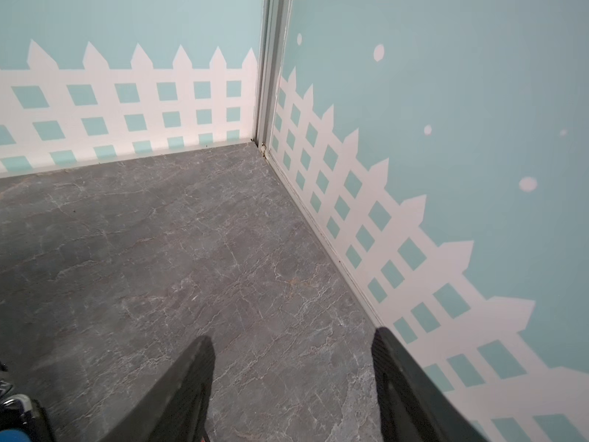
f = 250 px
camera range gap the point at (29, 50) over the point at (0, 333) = 7.0 cm
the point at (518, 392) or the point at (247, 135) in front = The point at (518, 392)
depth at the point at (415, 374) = 6.6 cm
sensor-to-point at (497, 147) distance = 20.9 cm
